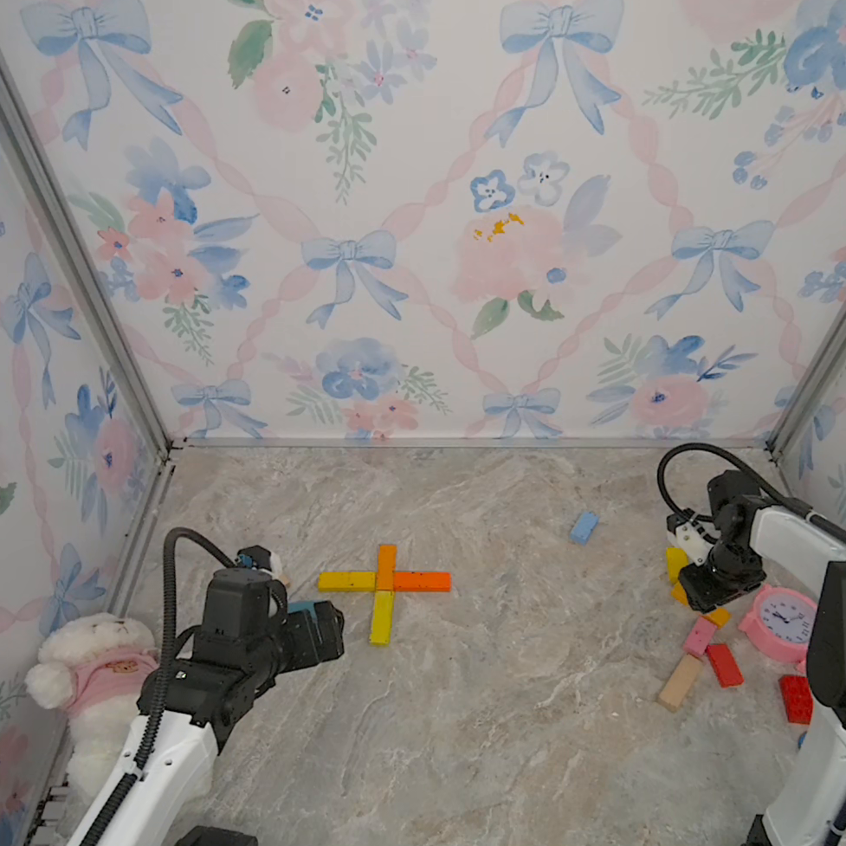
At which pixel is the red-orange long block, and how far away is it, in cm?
(403, 580), 102.3 cm
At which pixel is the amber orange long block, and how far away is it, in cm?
(389, 565), 105.2 cm
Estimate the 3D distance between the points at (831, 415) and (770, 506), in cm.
50.7
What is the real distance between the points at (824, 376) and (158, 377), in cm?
115.0
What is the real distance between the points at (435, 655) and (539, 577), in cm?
21.6
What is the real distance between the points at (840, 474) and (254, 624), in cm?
99.3
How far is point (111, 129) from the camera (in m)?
0.840
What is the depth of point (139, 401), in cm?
115.3
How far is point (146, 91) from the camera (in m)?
0.805
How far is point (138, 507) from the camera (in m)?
1.188
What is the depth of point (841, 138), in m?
0.844
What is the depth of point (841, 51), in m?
0.777
